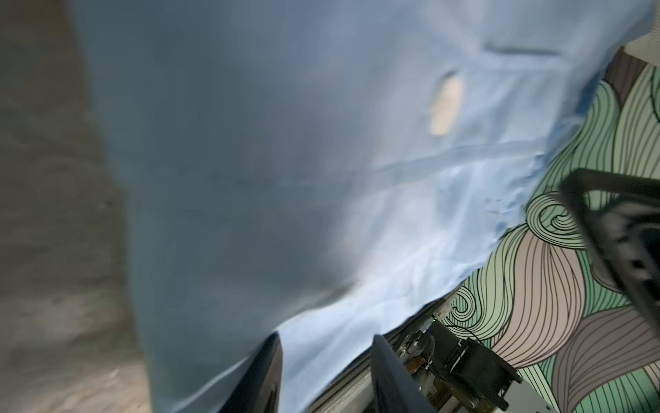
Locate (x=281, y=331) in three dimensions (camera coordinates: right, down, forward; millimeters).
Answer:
(-20, 50, 103)

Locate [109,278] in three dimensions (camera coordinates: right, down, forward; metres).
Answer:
(-0.057, 0.016, 0.061)

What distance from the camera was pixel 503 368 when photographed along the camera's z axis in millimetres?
360

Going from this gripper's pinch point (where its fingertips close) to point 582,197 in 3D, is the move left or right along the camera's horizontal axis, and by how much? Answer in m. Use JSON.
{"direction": "right", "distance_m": 0.126}

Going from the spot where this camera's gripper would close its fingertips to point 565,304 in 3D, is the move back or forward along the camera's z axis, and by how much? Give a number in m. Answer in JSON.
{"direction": "forward", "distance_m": 0.450}

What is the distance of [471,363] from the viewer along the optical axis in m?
0.38

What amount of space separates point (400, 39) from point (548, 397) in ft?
2.88

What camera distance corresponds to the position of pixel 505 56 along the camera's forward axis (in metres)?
0.08

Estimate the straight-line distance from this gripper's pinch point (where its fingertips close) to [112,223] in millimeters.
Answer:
80

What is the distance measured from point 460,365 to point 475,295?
348mm

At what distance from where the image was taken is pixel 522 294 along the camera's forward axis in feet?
1.96

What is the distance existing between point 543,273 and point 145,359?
0.78 metres

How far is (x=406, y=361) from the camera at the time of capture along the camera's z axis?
420 millimetres

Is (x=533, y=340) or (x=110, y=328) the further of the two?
(x=533, y=340)

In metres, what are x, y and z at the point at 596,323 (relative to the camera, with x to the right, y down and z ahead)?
(0.605, 0.230, 0.513)

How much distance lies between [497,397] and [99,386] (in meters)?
0.47

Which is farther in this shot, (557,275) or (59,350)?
(557,275)

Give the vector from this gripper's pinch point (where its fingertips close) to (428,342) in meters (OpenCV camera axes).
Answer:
(0.190, 0.171, 0.325)

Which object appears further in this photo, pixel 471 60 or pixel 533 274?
pixel 533 274

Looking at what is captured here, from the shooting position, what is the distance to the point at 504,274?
0.62 m

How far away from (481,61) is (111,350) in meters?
0.14

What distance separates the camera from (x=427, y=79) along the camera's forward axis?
0.06 meters

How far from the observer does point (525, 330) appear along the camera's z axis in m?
0.60

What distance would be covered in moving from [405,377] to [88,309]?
0.295 feet

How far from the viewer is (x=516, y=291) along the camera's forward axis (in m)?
0.61
